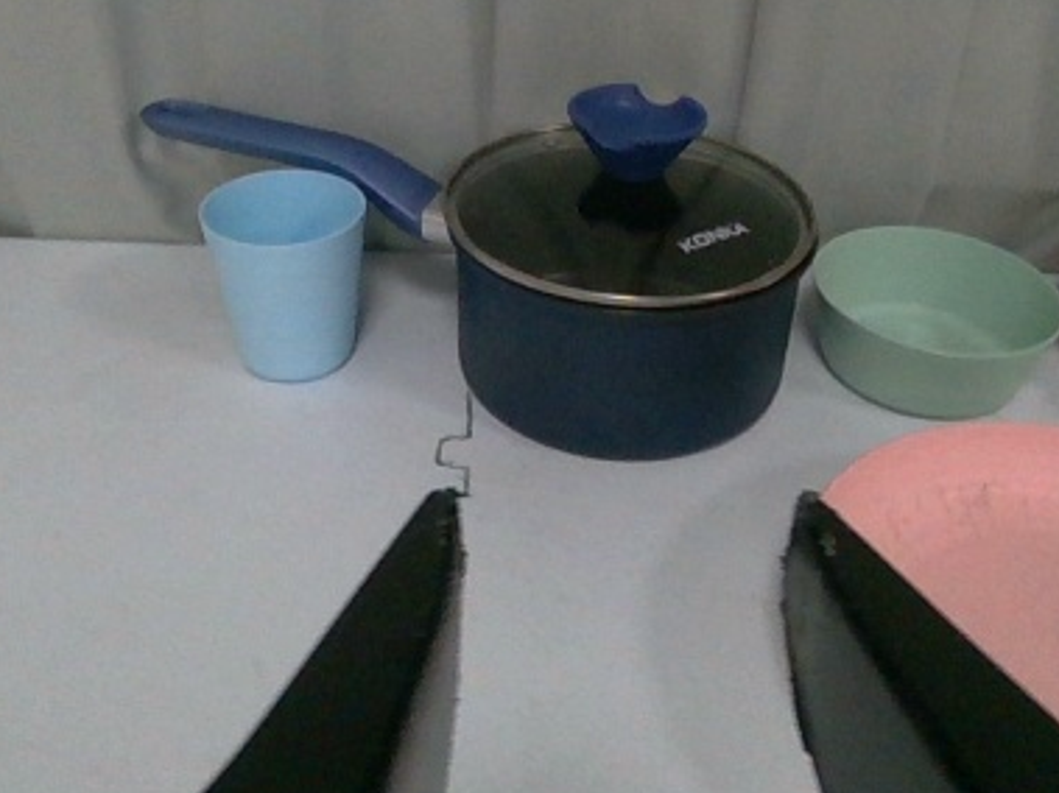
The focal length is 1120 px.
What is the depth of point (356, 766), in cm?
6.7
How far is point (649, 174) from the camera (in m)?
0.488
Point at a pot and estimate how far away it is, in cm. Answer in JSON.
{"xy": [571, 339], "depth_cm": 46.4}
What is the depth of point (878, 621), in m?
0.081
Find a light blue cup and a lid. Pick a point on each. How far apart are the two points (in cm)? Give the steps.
Light blue cup: at (286, 325), depth ≈ 52.1 cm
Lid: at (719, 227), depth ≈ 48.3 cm
Difference in the image plane ≈ 19.9 cm
Depth difference = 52.1 - 48.3 = 3.8 cm
Straight-line distance = √(difference in the image plane² + depth difference²) = √(19.9² + 3.8²) = 20.3 cm
